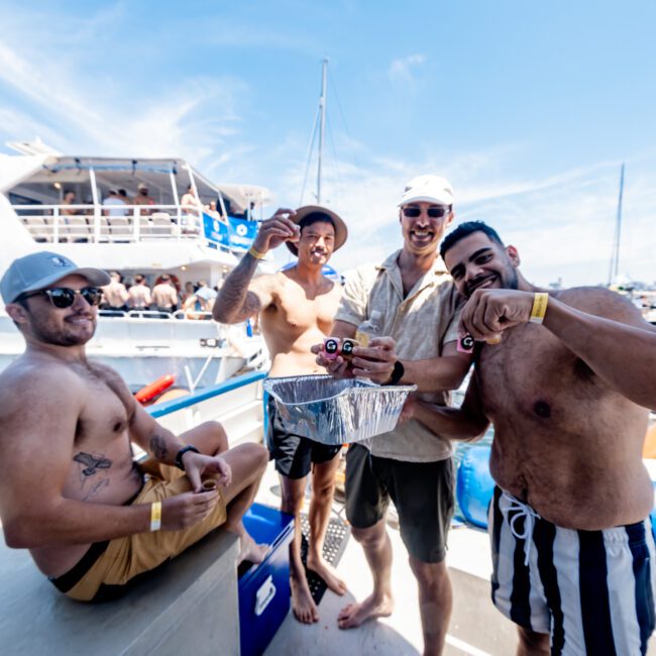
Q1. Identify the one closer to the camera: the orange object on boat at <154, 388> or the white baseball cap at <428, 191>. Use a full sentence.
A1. Between the orange object on boat at <154, 388> and the white baseball cap at <428, 191>, the lens is nearest to the white baseball cap.

